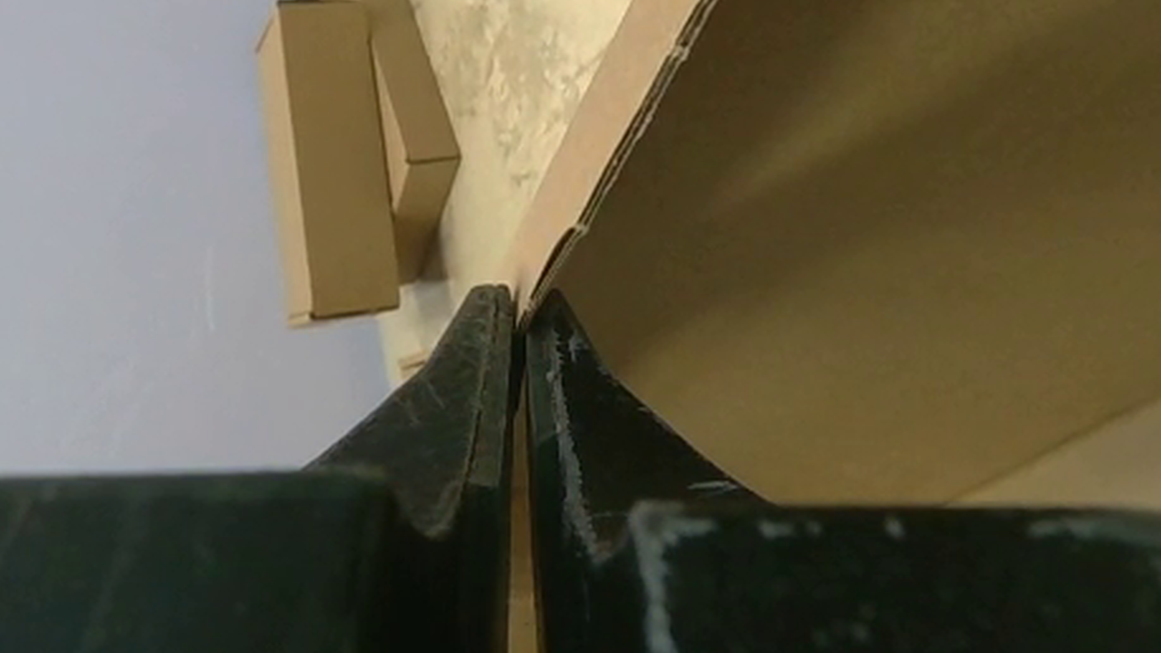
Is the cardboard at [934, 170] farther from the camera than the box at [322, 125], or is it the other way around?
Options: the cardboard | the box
the box
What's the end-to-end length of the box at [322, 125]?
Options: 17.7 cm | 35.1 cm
17.7 cm
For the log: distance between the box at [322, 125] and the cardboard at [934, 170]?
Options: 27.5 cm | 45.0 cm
45.0 cm
